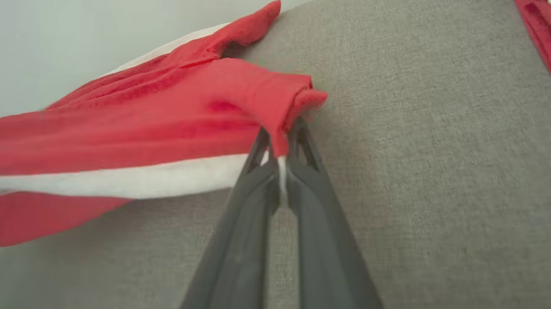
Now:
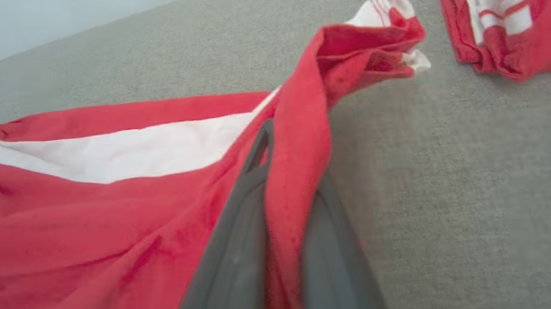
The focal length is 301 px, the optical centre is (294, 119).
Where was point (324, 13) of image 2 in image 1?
[379, 43]
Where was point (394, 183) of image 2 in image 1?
[504, 270]
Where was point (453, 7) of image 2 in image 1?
[546, 28]
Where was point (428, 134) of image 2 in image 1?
[541, 199]
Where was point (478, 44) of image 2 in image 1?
out of view
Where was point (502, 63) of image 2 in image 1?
out of view
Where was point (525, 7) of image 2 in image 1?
out of view
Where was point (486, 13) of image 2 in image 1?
out of view
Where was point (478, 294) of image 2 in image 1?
out of view
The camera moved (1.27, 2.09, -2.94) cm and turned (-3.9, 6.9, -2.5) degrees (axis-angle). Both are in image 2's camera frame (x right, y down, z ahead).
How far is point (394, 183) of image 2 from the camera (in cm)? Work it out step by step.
Same point in image 1: (504, 270)
Lens distortion: too large to triangulate
Depth by eye ≈ 15.8 cm
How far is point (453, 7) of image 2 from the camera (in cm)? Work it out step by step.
Same point in image 1: (546, 28)
Lens distortion: too large to triangulate
Depth by eye ≈ 20.7 cm
